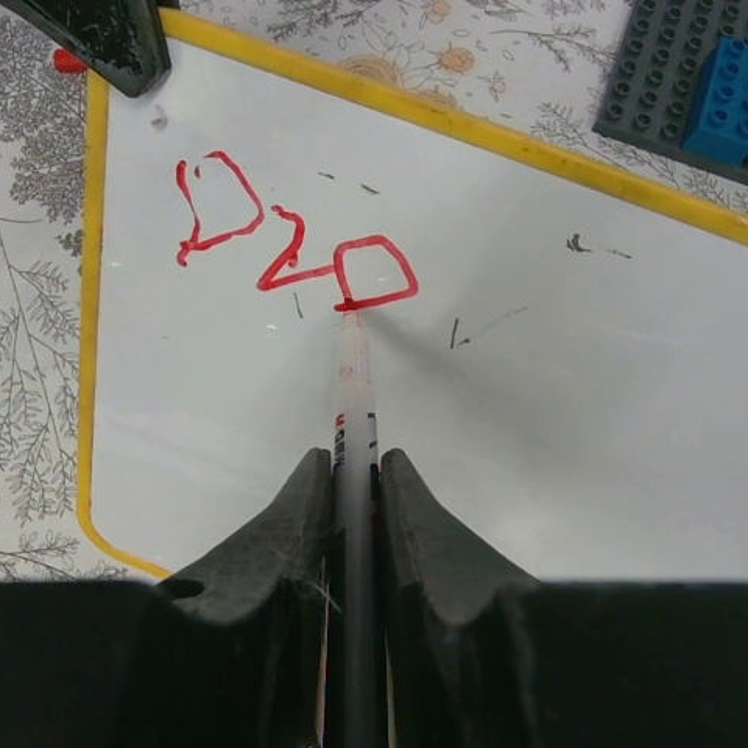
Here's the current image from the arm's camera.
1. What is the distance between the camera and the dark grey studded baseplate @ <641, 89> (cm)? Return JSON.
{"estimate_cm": 38.2}
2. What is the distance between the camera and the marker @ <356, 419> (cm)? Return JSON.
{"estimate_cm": 15.2}
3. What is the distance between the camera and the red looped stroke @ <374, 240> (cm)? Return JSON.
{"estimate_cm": 17.6}
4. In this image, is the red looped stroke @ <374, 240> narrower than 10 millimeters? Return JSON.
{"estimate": false}
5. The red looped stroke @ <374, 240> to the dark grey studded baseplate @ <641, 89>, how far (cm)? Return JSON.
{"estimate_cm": 28.9}
